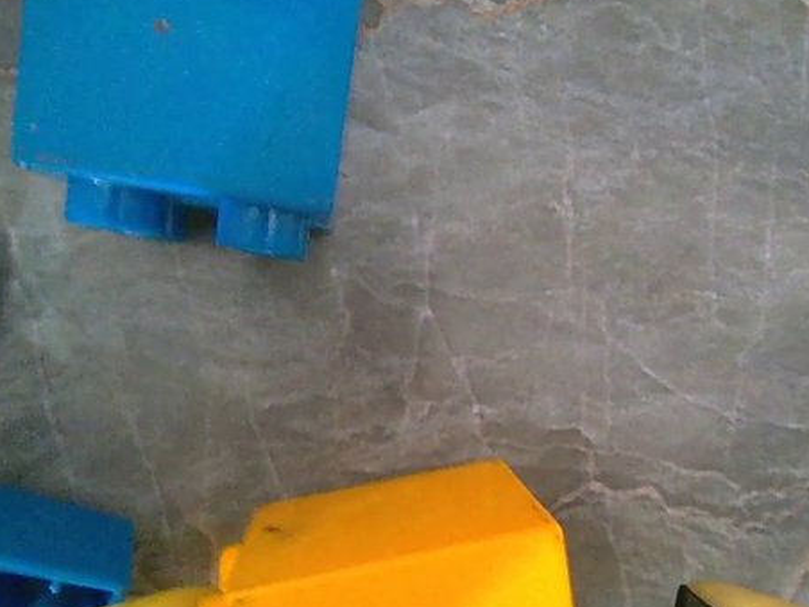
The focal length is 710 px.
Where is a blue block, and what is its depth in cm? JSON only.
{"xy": [187, 56], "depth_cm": 6.9}
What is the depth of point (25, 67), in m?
0.067
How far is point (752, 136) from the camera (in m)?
0.110
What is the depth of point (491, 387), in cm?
10.9
